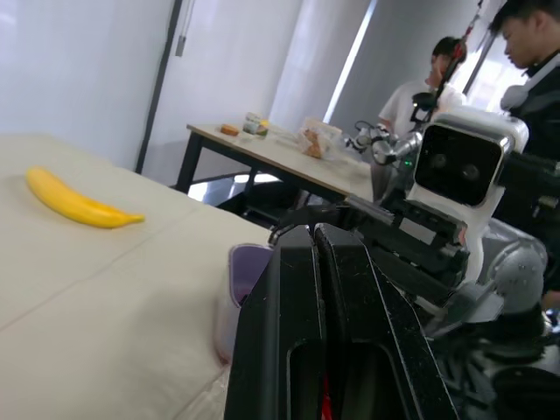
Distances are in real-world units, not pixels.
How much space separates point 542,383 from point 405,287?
22.3 cm

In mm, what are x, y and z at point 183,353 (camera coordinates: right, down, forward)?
(-93, 138, 328)

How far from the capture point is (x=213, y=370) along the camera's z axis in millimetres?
321

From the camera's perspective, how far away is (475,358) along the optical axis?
30.8 cm

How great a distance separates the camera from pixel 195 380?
0.305m

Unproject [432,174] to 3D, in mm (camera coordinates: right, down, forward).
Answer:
(82, -19, 185)

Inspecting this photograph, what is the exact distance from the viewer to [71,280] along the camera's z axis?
367mm

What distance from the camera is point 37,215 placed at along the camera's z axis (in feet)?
1.484

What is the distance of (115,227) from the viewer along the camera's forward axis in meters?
0.493

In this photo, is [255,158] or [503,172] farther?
[255,158]

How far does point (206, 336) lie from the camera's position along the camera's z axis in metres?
0.360

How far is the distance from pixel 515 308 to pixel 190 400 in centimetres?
28.1

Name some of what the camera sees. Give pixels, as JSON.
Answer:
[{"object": "table", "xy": [337, 174]}]

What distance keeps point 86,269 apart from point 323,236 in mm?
395

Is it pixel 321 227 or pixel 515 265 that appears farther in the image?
pixel 515 265

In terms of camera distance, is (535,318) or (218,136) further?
(218,136)

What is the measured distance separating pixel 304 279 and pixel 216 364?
0.302 meters

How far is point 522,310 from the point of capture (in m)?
0.283
